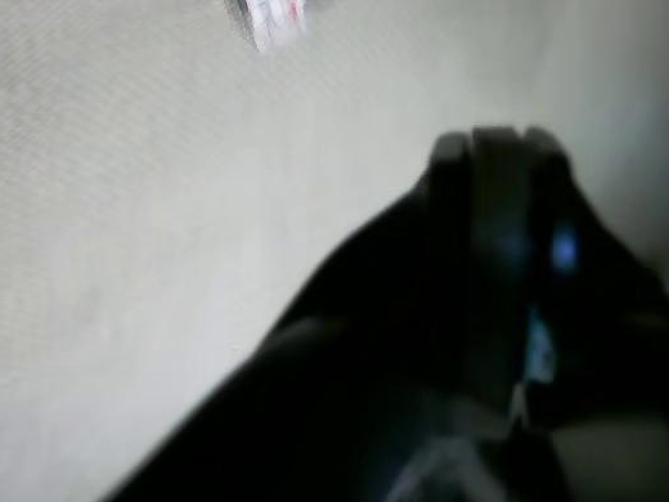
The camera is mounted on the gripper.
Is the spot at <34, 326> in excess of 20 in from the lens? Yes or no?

yes

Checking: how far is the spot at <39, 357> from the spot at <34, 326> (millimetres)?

It comes to 48 mm.

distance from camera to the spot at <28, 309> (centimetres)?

Roughly 86.5 cm.

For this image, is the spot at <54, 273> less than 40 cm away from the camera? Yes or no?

no

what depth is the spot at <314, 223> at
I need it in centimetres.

Close to 100.6 cm.

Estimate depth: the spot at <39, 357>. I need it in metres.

Approximately 0.911 m.

